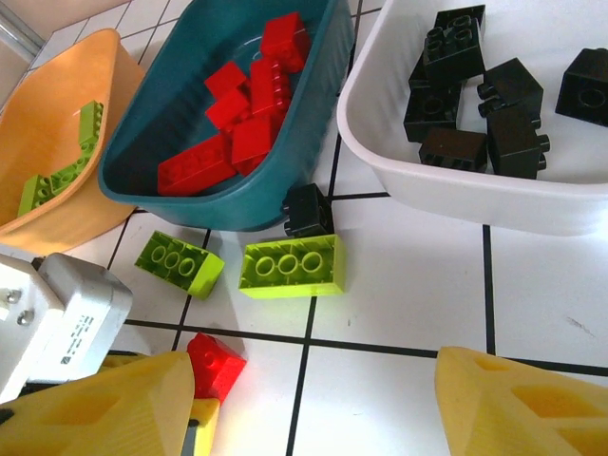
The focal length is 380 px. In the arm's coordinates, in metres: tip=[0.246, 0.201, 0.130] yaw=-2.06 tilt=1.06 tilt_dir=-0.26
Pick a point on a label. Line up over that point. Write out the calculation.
Label: at (81, 328)
Where the gripper would land: (406, 414)
Gap right in the picture ~ -0.100 m
Gap up in the picture ~ 0.026 m
Picture right, in the arm's axes = (cos(yaw), sin(yaw)) = (cos(-2.06), sin(-2.06)) = (-0.470, -0.883)
Picture up, in the arm's axes = (-sin(yaw), cos(yaw)) = (0.883, -0.470)
Move = gap right * picture right + gap up * picture up = -0.100 * (-0.470, -0.883) + 0.026 * (0.883, -0.470) = (0.070, 0.076) m
Goal = tip + move = (0.246, 0.201) + (0.070, 0.076) = (0.316, 0.277) m
Length of the move = sqrt(0.070**2 + 0.076**2) = 0.103 m
Lined up already (within 0.02 m)? 0.103 >= 0.02, so no
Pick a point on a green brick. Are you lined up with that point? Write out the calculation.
Green brick: at (292, 267)
Where the gripper would land: (406, 414)
Gap right in the picture ~ -0.055 m
Gap up in the picture ~ 0.085 m
Picture right, in the arm's axes = (cos(yaw), sin(yaw)) = (cos(-2.06), sin(-2.06)) = (-0.470, -0.883)
Picture up, in the arm's axes = (-sin(yaw), cos(yaw)) = (0.883, -0.470)
Move = gap right * picture right + gap up * picture up = -0.055 * (-0.470, -0.883) + 0.085 * (0.883, -0.470) = (0.101, 0.009) m
Goal = tip + move = (0.246, 0.201) + (0.101, 0.009) = (0.347, 0.210) m
Length of the move = sqrt(0.101**2 + 0.009**2) = 0.101 m
Lined up (within 0.02 m)? 0.101 >= 0.02, so no
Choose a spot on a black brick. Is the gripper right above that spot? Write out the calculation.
Black brick: at (309, 210)
Where the gripper would land: (406, 414)
Gap right in the picture ~ -0.035 m
Gap up in the picture ~ 0.112 m
Picture right, in the arm's axes = (cos(yaw), sin(yaw)) = (cos(-2.06), sin(-2.06)) = (-0.470, -0.883)
Picture up, in the arm's axes = (-sin(yaw), cos(yaw)) = (0.883, -0.470)
Move = gap right * picture right + gap up * picture up = -0.035 * (-0.470, -0.883) + 0.112 * (0.883, -0.470) = (0.115, -0.022) m
Goal = tip + move = (0.246, 0.201) + (0.115, -0.022) = (0.361, 0.179) m
Length of the move = sqrt(0.115**2 + (-0.022)**2) = 0.117 m
Lined up (within 0.02 m)? 0.117 >= 0.02, so no
